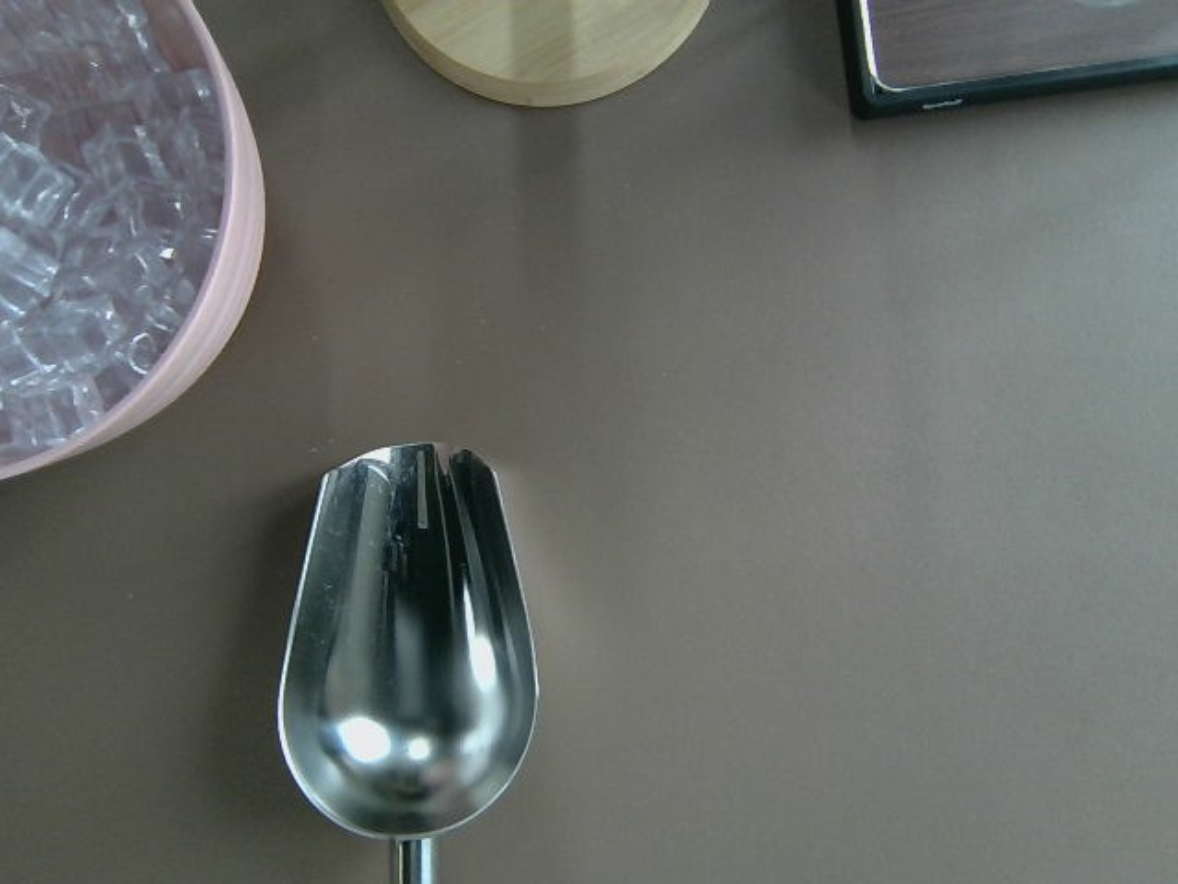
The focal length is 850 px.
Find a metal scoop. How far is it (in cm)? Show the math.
Location: (411, 654)
Opposite edges: (388, 838), (445, 450)
Size in pixels = √((445 − 388)² + (838 − 450)²) = 392 px
True size ≈ 14.7 cm
Distance from the camera = focal length × true size ÷ size in pixels = 850 × 14.7 ÷ 392 = 31.9 cm
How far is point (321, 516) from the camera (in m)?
0.332
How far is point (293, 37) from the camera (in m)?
0.362
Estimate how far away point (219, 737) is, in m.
0.356
